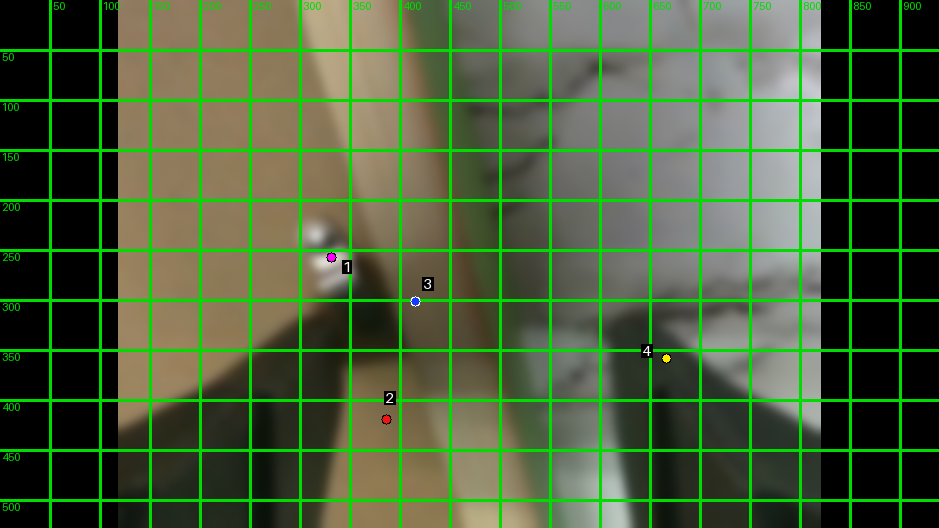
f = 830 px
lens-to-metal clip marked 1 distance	151 millimeters
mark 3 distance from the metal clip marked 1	20 millimeters
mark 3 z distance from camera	142 millimeters
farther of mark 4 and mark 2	mark 2
